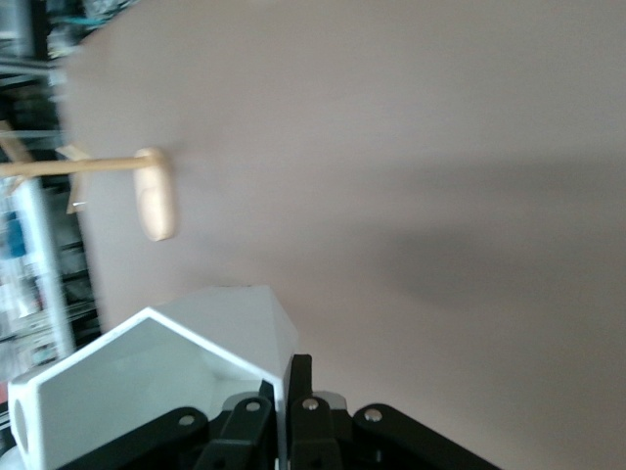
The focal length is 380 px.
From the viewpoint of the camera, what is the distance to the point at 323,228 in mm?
538

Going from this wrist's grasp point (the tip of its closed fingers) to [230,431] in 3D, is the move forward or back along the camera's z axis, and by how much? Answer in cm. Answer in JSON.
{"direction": "back", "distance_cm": 6.1}

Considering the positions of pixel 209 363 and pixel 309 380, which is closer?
pixel 309 380

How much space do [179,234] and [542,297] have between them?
74.1 centimetres

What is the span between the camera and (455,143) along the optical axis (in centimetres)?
38.0

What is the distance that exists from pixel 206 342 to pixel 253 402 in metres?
0.032

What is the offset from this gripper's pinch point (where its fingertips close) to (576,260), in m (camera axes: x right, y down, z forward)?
(0.238, -0.039, 0.162)

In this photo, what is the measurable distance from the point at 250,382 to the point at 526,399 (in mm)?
327

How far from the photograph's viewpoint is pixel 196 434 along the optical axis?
0.346ft

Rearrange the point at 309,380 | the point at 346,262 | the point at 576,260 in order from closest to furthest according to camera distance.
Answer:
the point at 309,380 < the point at 576,260 < the point at 346,262

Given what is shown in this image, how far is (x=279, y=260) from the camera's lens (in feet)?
2.045

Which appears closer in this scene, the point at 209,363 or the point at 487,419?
the point at 209,363

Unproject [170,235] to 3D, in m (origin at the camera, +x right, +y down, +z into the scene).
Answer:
(-0.347, -0.003, 0.904)

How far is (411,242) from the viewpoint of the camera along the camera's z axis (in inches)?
17.32

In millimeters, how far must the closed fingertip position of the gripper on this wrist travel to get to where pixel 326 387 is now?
477

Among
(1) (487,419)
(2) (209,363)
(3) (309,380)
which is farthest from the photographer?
(1) (487,419)

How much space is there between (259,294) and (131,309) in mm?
1219

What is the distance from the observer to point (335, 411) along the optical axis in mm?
121

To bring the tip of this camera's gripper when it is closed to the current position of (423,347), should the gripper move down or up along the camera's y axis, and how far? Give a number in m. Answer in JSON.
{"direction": "down", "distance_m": 0.074}

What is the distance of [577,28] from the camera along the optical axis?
29.4 cm

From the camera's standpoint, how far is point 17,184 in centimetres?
72.8

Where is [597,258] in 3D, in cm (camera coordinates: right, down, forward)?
(23.7, 1.8, 31.5)

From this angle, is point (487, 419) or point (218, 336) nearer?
point (218, 336)

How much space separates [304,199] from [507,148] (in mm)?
282

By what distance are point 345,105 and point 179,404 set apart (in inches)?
15.40

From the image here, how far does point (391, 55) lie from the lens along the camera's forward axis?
0.410 m

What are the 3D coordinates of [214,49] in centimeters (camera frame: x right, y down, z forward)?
(-17.0, -31.5, 63.3)
